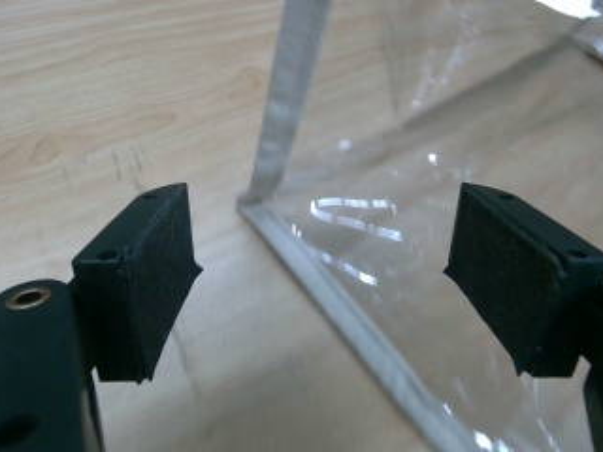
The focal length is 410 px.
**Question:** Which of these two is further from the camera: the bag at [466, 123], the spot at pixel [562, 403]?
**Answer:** bag at [466, 123]

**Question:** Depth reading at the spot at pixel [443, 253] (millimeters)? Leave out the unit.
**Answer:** 172

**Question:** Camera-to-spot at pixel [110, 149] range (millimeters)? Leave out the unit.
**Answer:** 179

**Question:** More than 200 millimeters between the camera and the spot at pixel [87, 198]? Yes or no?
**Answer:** no

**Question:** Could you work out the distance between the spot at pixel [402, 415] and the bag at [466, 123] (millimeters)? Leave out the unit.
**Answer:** 153

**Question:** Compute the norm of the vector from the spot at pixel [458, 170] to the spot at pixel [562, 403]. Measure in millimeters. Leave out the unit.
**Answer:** 106

